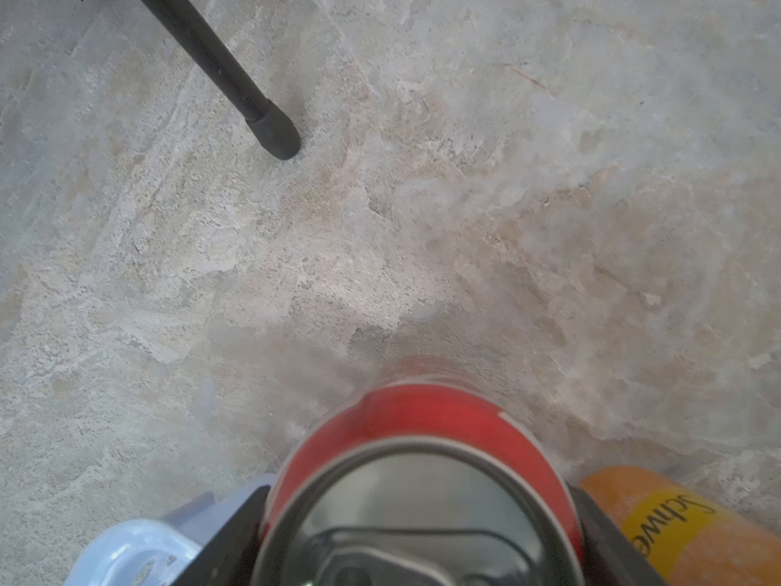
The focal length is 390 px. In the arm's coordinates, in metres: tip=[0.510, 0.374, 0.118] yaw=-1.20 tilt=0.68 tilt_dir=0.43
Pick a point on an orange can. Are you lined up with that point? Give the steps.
Orange can: at (726, 564)
Going straight down, the gripper lands at: (425, 440)
Error right in the image ≈ 0.081 m
Error up in the image ≈ -0.015 m
Image right, in the arm's axes = (cos(yaw), sin(yaw)) = (cos(-1.20), sin(-1.20)) = (0.362, -0.932)
Image up, in the arm's axes = (-sin(yaw), cos(yaw)) = (0.932, 0.362)
Move = error right · image right + error up · image up = 0.081 · (0.362, -0.932) + (-0.015) · (0.932, 0.362) = (0.015, -0.081) m
Goal = tip + move = (0.510, 0.374) + (0.015, -0.081) = (0.525, 0.293) m
Length of the move = √(0.015² + (-0.081)²) = 0.082 m
Lined up (within 0.02 m)? 0.082 ≥ 0.02, so no
